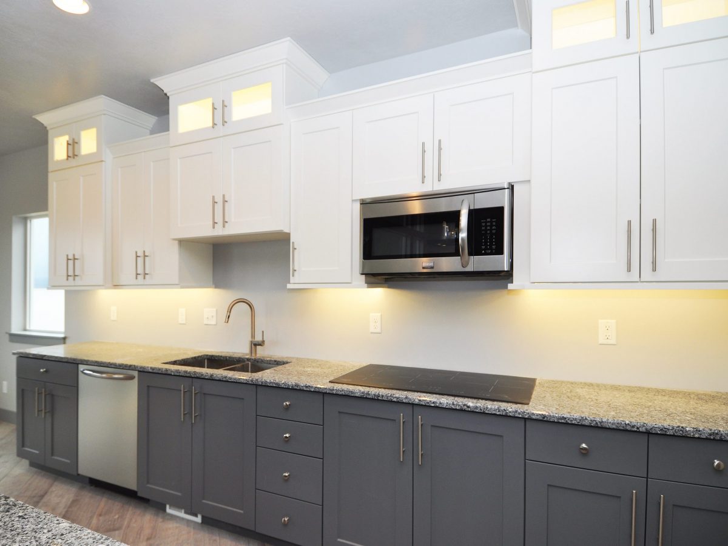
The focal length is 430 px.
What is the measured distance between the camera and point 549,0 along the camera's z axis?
6.06 feet

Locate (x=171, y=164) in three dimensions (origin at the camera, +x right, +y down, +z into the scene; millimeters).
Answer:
(-1264, -711, 2812)

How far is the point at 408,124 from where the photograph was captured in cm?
214

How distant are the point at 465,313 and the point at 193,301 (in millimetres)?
2026

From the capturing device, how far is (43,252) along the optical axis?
432 cm

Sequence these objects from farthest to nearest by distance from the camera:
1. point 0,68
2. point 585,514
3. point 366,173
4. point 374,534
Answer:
point 0,68 > point 366,173 > point 374,534 > point 585,514

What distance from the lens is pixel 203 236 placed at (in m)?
2.70

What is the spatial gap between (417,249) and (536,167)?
2.11 ft

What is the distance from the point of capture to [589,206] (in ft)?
5.75

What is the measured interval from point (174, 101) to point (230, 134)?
57cm

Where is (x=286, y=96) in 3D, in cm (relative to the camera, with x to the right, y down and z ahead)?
(-44, -100, 244)

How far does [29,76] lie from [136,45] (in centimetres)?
95

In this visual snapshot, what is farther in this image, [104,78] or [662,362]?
[104,78]

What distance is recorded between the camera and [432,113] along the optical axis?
208cm

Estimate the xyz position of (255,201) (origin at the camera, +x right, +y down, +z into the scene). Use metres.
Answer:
(-0.63, -0.42, 2.51)

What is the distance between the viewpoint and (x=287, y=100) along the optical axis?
2.45m

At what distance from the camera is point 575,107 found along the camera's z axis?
1.79m

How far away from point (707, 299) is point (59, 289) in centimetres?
419

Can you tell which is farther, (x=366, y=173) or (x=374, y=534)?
(x=366, y=173)

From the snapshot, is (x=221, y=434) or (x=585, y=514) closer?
(x=585, y=514)

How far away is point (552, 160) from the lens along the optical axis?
1815mm

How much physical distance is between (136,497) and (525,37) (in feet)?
11.6

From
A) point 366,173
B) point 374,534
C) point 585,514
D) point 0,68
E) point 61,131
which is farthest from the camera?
point 61,131
